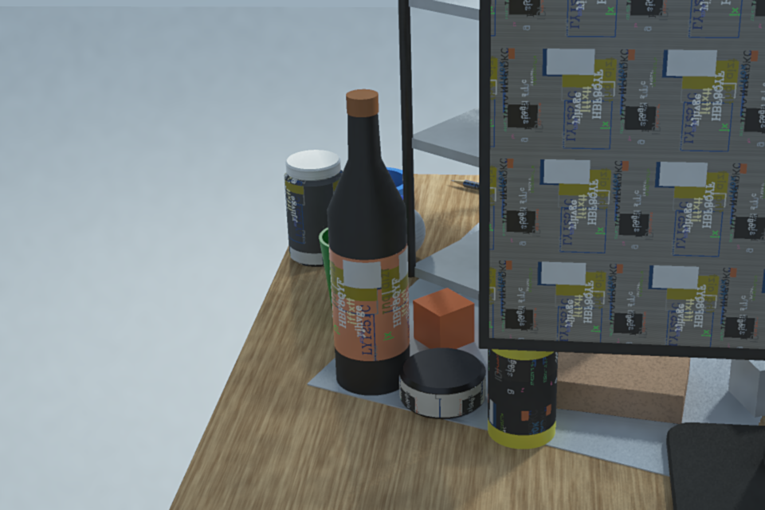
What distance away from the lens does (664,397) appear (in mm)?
1202

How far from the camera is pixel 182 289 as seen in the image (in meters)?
3.428

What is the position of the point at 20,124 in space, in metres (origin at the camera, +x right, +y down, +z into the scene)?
(-1.318, -0.474, 4.664)

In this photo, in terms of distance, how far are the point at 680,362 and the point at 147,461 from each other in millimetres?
1689

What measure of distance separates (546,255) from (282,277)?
0.537 m

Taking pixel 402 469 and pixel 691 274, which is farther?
pixel 402 469

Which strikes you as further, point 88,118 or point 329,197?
point 88,118

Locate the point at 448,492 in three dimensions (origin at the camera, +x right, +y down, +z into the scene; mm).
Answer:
(58, 209, 1128)

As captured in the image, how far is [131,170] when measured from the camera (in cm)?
422.4

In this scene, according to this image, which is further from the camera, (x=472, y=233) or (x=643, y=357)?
(x=472, y=233)

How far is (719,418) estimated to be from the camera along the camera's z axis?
1217 millimetres

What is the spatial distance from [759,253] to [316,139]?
11.385 feet

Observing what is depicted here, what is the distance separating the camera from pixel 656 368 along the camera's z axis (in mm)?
1243

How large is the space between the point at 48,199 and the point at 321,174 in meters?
2.714

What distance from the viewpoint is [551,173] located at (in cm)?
101.4

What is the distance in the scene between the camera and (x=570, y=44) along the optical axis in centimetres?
96.7

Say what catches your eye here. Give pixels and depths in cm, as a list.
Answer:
- jar [309, 202]: 149.9 cm
- cube [444, 319]: 132.6 cm

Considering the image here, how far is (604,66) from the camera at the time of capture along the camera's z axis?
97.1 centimetres
